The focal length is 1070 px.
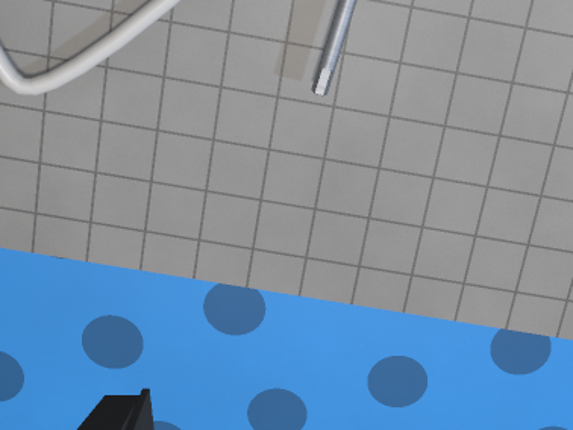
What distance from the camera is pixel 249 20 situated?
380 mm

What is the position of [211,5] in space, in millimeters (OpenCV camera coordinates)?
(-26, -74, 379)

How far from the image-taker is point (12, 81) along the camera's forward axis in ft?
1.275

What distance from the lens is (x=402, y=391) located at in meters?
0.440

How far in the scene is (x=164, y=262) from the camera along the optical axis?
1.383 feet

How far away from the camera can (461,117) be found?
1.277 ft

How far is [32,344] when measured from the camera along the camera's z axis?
0.442m

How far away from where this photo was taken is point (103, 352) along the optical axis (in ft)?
1.447

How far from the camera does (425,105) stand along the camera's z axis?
38.8 cm

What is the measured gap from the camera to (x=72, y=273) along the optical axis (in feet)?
1.403
